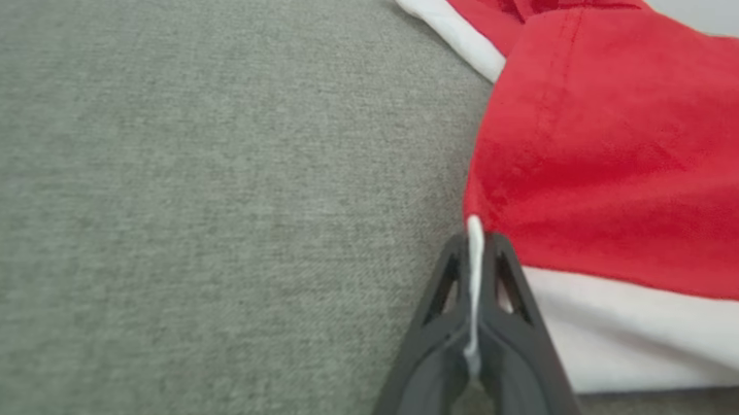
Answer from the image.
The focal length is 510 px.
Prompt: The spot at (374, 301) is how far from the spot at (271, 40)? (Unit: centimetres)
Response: 11.7 cm.

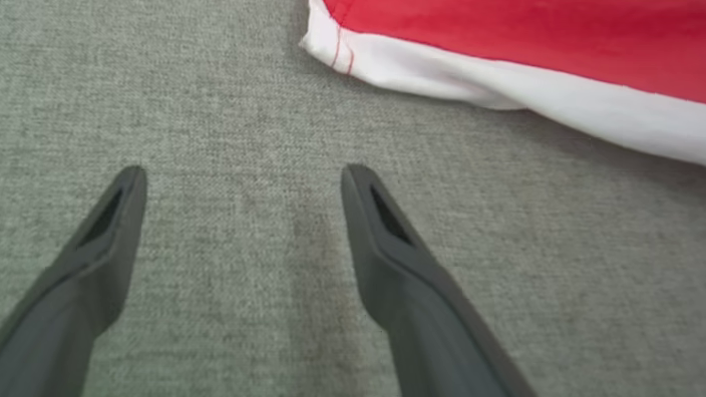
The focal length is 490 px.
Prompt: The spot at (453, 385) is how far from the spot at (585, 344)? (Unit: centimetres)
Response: 7.5 cm.

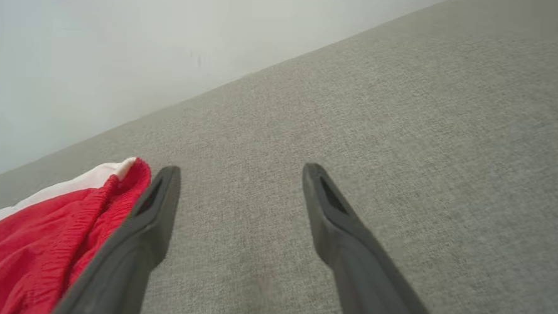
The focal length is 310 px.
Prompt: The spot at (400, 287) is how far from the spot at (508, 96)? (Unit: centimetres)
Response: 20.1 cm.

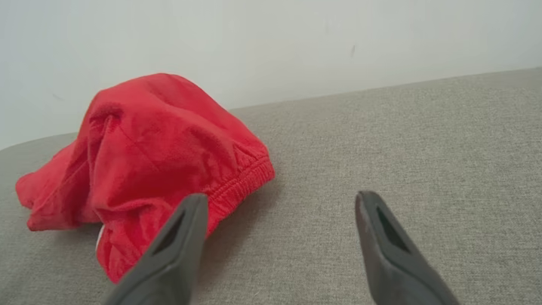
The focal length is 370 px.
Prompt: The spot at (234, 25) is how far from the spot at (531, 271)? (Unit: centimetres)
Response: 50.3 cm.

